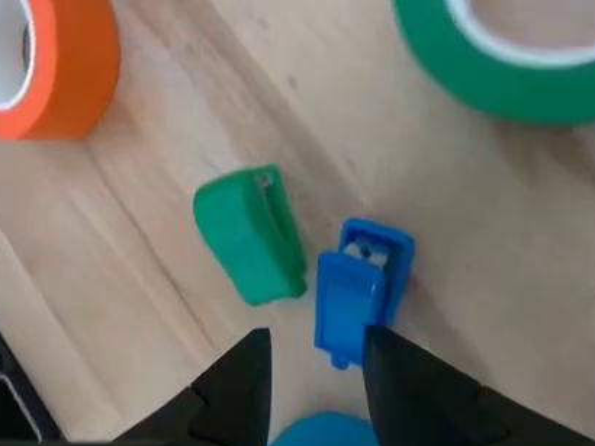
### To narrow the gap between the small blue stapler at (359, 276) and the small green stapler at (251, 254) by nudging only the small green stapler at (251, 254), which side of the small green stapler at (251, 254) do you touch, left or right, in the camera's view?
left

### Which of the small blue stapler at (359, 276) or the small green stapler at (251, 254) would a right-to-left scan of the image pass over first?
the small blue stapler

